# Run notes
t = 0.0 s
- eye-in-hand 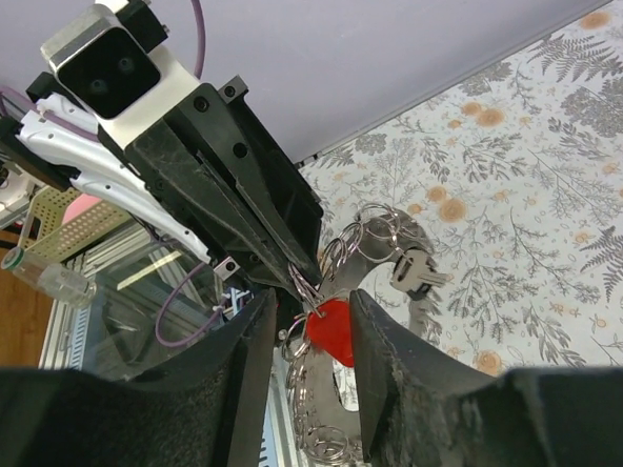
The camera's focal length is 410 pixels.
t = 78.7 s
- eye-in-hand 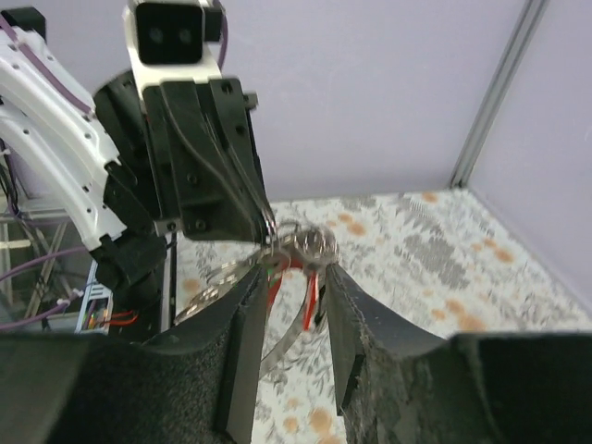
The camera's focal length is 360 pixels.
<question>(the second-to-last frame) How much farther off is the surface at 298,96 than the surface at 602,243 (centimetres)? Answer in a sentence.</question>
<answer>With the surface at 602,243 set to zero depth, the surface at 298,96 sits at 28.5 cm.</answer>
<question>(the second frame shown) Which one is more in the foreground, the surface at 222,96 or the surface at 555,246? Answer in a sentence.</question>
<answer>Between the surface at 222,96 and the surface at 555,246, the one closer to the camera is the surface at 222,96.</answer>
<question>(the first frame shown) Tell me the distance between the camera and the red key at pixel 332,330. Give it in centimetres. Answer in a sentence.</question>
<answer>In camera coordinates, the red key at pixel 332,330 has a depth of 17.5 cm.</answer>
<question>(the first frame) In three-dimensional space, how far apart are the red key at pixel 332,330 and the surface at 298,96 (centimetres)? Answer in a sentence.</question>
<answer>The 3D distance between the red key at pixel 332,330 and the surface at 298,96 comes to 65.0 cm.</answer>
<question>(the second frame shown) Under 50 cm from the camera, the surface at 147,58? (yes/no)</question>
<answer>yes</answer>
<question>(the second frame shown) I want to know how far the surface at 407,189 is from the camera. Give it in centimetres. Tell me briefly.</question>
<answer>The depth of the surface at 407,189 is 95.5 cm.</answer>
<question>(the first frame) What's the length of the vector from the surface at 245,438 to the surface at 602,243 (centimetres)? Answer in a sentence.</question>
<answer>The surface at 602,243 lies at a distance from the surface at 245,438 of about 52.4 cm.</answer>
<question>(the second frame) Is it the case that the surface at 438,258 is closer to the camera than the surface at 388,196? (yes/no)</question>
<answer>yes</answer>
